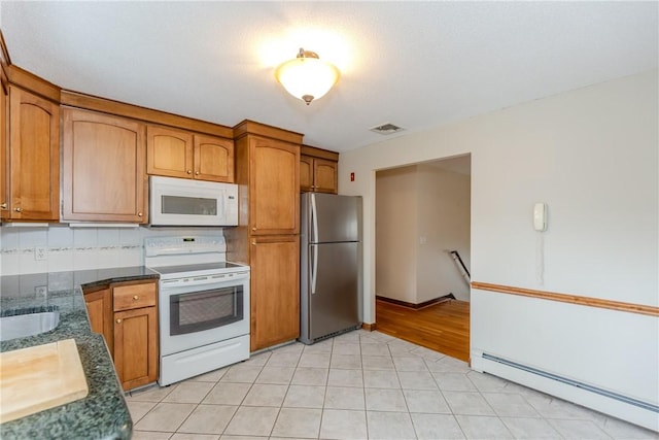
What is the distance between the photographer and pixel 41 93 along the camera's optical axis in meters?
2.08

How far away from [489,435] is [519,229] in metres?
1.50

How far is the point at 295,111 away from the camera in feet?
8.82

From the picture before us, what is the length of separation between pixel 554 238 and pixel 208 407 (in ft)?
9.28

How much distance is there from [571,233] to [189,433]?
2.93 metres

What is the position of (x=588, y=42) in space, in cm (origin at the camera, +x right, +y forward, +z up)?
(140, 166, 96)

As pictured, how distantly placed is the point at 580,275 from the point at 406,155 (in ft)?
6.09

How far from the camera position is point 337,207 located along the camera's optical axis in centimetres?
353

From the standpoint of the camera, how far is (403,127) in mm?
3074

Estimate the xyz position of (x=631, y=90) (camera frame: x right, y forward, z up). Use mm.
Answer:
(1983, 2018, 851)

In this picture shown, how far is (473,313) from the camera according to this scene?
2791mm

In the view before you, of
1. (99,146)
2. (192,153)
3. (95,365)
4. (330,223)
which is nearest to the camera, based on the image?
(95,365)

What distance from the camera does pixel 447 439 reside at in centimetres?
186

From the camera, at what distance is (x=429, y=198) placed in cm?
504

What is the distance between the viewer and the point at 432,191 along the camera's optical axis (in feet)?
16.7

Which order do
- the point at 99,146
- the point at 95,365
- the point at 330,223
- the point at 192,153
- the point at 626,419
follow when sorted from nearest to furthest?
the point at 95,365 → the point at 626,419 → the point at 99,146 → the point at 192,153 → the point at 330,223

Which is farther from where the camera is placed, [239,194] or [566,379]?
[239,194]

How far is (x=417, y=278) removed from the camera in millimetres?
4766

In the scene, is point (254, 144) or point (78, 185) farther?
point (254, 144)

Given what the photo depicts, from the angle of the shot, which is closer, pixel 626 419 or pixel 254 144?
pixel 626 419

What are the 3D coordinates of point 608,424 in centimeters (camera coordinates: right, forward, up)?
(182, 200, -133)

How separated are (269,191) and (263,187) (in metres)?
0.08

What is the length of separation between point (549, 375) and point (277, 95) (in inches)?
117
